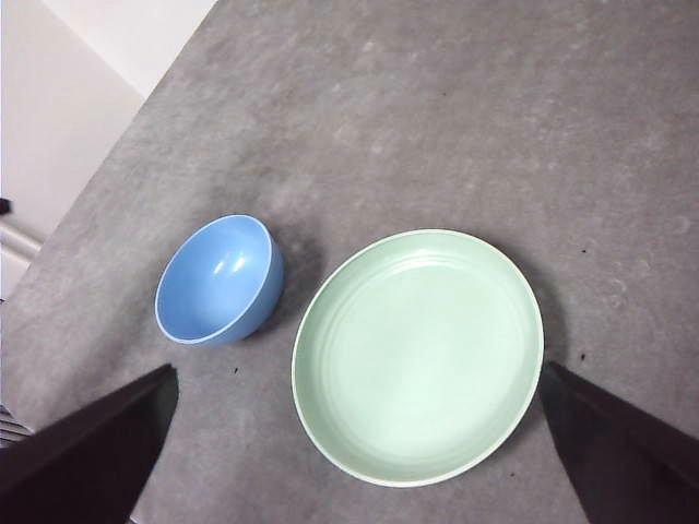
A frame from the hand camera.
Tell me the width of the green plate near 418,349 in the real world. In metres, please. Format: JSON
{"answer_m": 0.192}
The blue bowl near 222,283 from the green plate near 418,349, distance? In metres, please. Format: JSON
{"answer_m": 0.239}
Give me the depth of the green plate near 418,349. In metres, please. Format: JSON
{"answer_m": 0.385}
